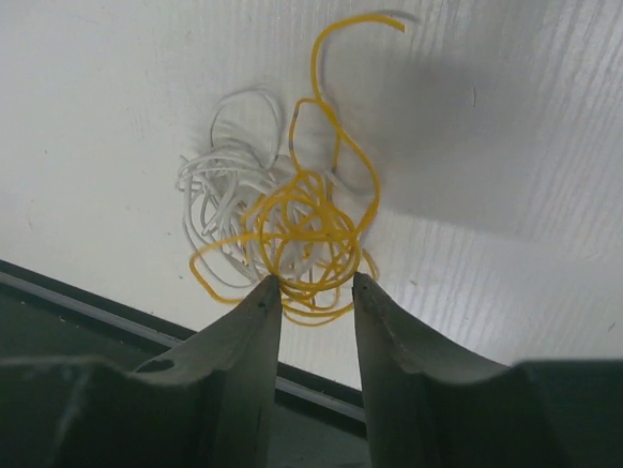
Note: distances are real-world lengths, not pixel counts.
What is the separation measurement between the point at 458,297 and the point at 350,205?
0.204 ft

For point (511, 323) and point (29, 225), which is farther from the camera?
point (29, 225)

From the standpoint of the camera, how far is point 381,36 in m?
0.14

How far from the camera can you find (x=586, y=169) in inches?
5.46

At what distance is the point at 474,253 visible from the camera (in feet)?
0.55

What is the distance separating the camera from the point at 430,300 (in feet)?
0.61

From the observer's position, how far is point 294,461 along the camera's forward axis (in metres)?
0.28

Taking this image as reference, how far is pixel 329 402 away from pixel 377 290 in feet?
0.50

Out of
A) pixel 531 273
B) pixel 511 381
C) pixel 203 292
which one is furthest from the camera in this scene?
pixel 203 292

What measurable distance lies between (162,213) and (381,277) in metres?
0.12

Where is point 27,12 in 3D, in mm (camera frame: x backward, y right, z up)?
(-193, -131, 102)

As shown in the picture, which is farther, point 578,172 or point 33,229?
point 33,229

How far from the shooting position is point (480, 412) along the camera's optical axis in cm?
3.8

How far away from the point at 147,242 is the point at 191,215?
41 millimetres

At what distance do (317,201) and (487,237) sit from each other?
0.07 m

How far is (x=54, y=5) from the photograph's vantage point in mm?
186

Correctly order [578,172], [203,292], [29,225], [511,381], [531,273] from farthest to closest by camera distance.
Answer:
1. [29,225]
2. [203,292]
3. [531,273]
4. [578,172]
5. [511,381]

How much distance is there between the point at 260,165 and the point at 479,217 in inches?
3.71

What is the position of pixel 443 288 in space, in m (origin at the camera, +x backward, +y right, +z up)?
(-0.182, 0.058, -0.024)

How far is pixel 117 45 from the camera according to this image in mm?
184

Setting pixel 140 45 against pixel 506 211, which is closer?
pixel 506 211

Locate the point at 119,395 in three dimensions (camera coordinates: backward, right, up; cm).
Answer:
(-3.4, -1.6, -1.3)

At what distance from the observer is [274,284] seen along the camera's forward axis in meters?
0.13
